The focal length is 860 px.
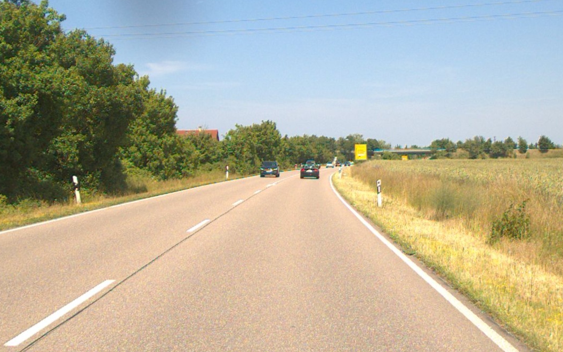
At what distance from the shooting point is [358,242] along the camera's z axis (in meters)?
16.8

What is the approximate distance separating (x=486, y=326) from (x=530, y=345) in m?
0.89

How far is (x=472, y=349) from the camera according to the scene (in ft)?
23.8

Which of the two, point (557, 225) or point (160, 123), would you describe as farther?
point (160, 123)

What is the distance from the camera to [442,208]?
25.4 meters

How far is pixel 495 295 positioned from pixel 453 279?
146 centimetres

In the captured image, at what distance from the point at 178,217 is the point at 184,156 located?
4663cm

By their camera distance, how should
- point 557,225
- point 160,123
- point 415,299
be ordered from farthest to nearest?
1. point 160,123
2. point 557,225
3. point 415,299

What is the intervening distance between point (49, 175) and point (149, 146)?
67.3 ft

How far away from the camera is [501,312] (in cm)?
871

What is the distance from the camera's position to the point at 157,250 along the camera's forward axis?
15.2 meters

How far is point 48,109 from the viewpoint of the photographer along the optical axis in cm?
3215

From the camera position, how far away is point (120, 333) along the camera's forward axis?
788cm

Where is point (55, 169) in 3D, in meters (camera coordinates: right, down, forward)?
(-10.40, -0.31, 40.02)

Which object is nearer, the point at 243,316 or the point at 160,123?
the point at 243,316

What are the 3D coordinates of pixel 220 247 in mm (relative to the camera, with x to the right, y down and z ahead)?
(-1115, 1241, 15822)

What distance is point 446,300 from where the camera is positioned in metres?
9.87

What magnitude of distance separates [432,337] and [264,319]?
5.77 feet

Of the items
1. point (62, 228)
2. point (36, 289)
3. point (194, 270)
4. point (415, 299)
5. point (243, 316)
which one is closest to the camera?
point (243, 316)

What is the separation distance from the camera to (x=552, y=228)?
58.8 ft

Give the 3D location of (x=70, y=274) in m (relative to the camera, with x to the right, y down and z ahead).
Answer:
(-2.90, 1.29, 11.95)

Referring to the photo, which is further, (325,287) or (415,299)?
(325,287)

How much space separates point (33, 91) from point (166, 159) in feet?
103
